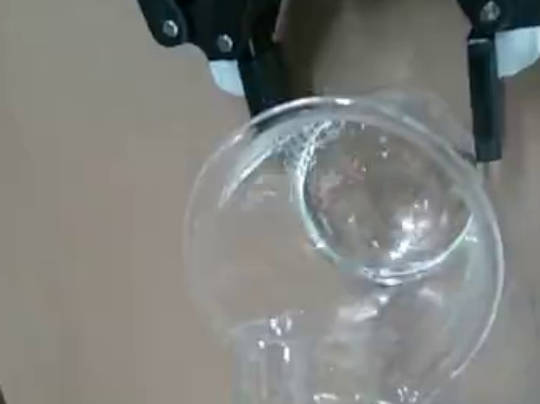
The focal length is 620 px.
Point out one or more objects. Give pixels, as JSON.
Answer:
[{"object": "beaker", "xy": [346, 246]}]

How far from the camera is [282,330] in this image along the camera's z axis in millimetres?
147

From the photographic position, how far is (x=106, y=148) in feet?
0.883

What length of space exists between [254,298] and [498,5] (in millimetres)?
128

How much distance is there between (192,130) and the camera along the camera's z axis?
255 mm

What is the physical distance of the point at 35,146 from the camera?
0.918 feet

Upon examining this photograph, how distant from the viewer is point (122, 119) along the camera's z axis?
264 millimetres

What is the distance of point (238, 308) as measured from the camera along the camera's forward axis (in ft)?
0.758

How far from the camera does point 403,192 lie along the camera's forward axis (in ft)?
0.719

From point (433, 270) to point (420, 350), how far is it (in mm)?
34

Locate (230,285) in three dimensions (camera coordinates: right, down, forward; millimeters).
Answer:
(-15, 32, 231)

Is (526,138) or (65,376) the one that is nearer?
(526,138)

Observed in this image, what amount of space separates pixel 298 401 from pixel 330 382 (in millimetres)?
93

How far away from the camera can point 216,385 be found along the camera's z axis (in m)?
0.280

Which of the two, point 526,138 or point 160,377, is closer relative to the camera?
point 526,138

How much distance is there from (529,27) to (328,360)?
12.7cm

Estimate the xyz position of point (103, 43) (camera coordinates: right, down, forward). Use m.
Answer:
(-0.066, -0.062, 0.259)

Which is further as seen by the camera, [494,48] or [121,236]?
[121,236]
